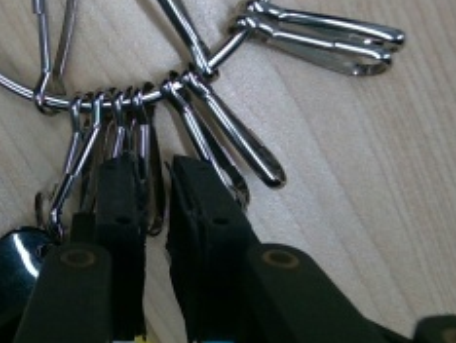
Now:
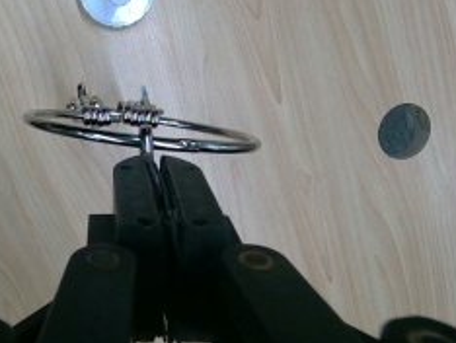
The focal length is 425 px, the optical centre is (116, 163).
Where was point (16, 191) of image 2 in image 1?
out of view
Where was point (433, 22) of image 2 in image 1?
out of view
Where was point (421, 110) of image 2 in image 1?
out of view
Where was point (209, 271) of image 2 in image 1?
on the gripper
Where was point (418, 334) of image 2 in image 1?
on the gripper
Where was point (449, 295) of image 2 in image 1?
out of view
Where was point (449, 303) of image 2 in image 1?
out of view
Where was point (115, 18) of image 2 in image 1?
out of view
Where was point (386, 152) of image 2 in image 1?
out of view
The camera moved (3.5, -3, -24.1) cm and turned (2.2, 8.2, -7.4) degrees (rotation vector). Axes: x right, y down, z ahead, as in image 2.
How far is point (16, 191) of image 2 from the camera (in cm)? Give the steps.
Match in image 1: out of view, so can't triangulate
Estimated depth ≈ 34.7 cm
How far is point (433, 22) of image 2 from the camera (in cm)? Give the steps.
Match in image 1: out of view, so can't triangulate
Estimated depth ≈ 36.0 cm
